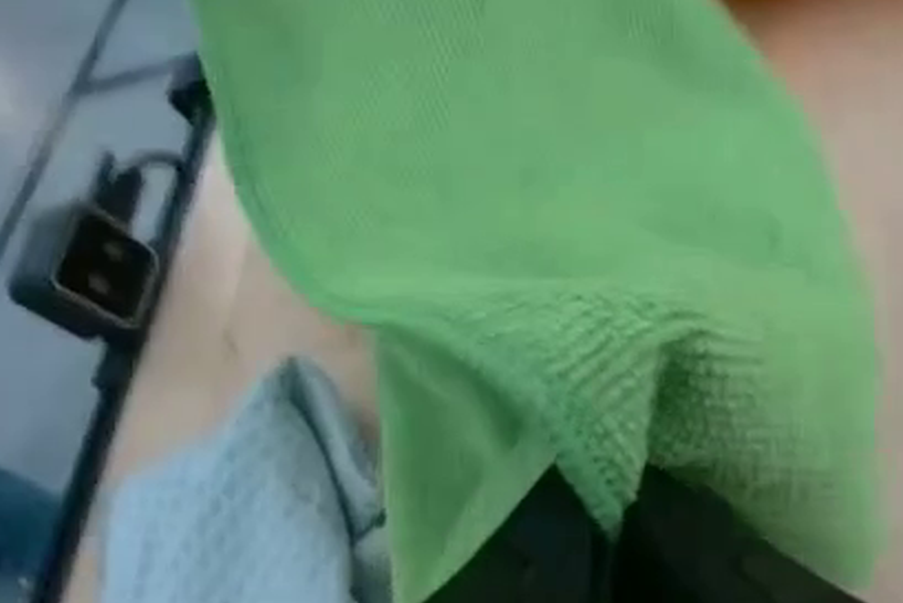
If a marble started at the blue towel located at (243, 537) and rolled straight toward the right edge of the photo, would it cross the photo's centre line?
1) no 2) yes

2

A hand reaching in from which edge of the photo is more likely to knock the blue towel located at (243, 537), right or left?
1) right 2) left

2

